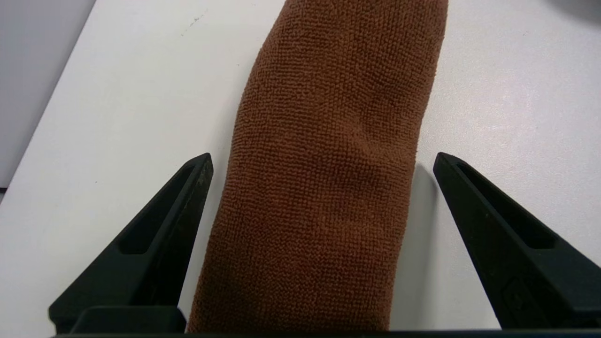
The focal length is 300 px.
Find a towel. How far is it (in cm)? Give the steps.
Position in the image: (329, 140)
Edge pixels: (231, 149), (411, 183)
Size in the image = sqrt((411 - 231)^2 + (183 - 149)^2) = 183 px
Physical size: about 6.3 cm
Depth = focal length * physical size / size in the image = 300 * 6.3 / 183 = 10.3 cm
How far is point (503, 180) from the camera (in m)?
0.140
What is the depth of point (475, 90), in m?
0.148
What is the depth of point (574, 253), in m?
0.074
